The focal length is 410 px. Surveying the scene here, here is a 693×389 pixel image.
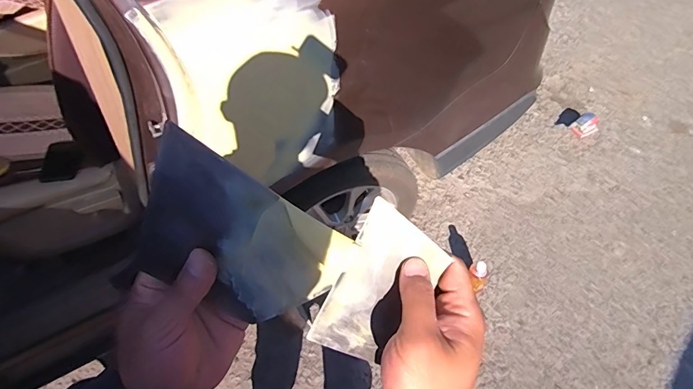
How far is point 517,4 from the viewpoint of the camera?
1.065 metres

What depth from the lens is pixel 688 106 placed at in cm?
195.6

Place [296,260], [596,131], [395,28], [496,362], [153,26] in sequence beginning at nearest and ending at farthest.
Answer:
1. [296,260]
2. [153,26]
3. [395,28]
4. [496,362]
5. [596,131]

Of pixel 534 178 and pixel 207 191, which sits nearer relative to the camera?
pixel 207 191

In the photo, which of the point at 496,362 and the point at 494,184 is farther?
the point at 494,184

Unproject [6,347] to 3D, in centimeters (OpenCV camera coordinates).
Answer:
(-96.6, 43.4, 117.3)

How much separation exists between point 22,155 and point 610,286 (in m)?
1.956

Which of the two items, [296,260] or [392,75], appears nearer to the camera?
[296,260]

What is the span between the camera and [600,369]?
133.3cm

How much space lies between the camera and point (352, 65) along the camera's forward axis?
87.7cm

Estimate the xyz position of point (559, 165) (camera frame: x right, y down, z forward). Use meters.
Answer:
(0.967, -0.132, 1.835)

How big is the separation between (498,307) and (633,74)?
59.83 inches

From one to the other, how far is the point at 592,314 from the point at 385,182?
89.6 centimetres

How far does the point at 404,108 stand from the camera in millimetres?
1029

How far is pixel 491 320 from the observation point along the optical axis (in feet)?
4.778

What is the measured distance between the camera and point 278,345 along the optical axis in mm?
1481

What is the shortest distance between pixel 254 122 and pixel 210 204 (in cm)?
62.8

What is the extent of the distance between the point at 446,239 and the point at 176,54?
125.1cm

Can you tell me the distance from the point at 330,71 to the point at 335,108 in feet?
0.320

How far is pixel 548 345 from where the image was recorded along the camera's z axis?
1393 mm

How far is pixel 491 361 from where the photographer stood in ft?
4.593

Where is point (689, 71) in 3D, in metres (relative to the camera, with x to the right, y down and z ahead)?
(1.780, -0.638, 2.091)

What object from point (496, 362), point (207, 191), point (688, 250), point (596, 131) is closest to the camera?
point (207, 191)
